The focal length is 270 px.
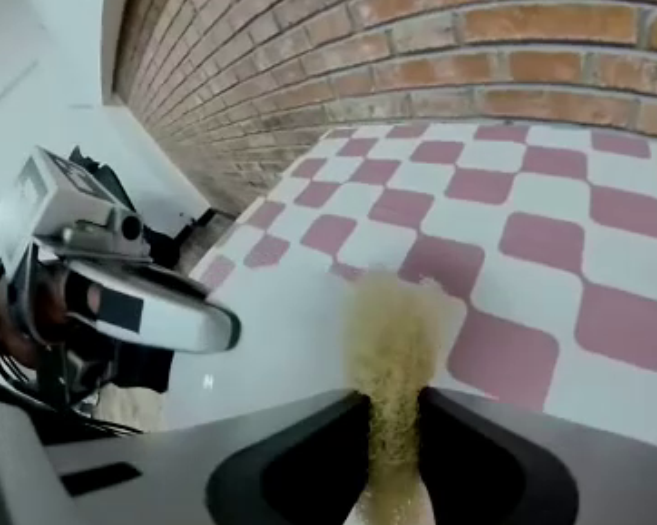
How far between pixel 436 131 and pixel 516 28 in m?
0.212

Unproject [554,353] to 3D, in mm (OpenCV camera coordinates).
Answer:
(171, 74, 161)

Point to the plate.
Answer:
[278,356]

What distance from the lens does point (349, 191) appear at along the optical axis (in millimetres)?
429

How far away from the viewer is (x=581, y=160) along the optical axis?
0.237 m

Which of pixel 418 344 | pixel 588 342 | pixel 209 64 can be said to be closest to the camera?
pixel 418 344

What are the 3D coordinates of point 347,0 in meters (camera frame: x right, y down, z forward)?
(0.008, -0.437, 0.354)

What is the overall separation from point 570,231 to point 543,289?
0.253 ft

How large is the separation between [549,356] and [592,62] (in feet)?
1.190

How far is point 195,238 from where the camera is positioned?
2.716m

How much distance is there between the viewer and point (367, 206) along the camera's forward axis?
38.3 cm

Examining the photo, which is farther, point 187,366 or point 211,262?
point 211,262

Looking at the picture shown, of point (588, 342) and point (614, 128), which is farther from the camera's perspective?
point (614, 128)

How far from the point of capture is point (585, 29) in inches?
6.64

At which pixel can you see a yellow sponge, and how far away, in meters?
[394,373], 0.092 meters

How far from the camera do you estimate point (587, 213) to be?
202mm

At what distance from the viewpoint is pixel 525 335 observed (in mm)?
182

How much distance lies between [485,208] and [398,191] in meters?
0.130

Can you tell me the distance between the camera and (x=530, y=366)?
0.167m
